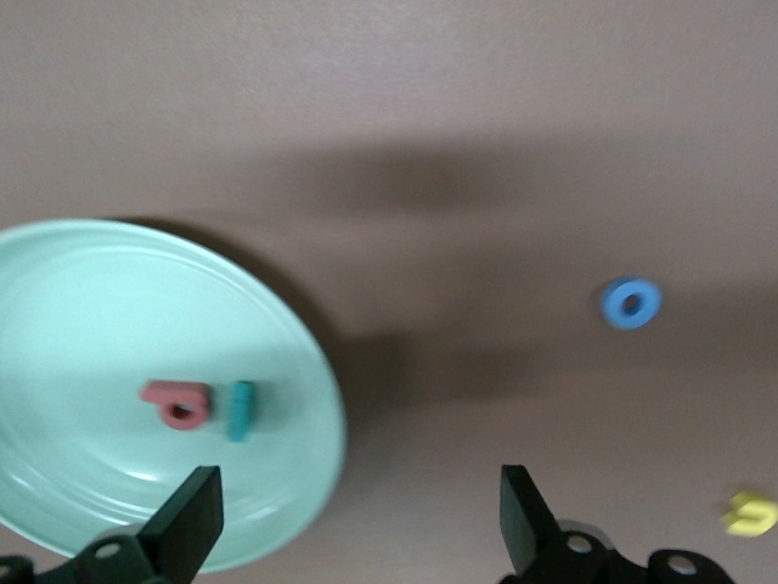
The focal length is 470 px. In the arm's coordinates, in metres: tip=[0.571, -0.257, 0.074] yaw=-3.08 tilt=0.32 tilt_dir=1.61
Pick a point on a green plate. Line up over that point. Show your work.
Green plate: at (73, 316)
Spot straight below the gripper: (372, 358)
Gap right in the image ≈ -0.140 m
Gap up in the image ≈ 0.029 m
Image right, in the arm's axes = (cos(yaw), sin(yaw)) = (cos(-3.08), sin(-3.08)) = (-0.998, -0.062)
Image up, in the arm's axes = (-sin(yaw), cos(yaw)) = (0.062, -0.998)
Move = gap right · image right + gap up · image up = -0.140 · (-0.998, -0.062) + 0.029 · (0.062, -0.998) = (0.142, -0.020) m
New position = tip + move = (0.571, -0.257) + (0.142, -0.020) = (0.713, -0.277) m
Distance to move = √(0.142² + (-0.020)²) = 0.143 m
Lined up to begin with (within 0.02 m)? 0.143 ≥ 0.02, so no
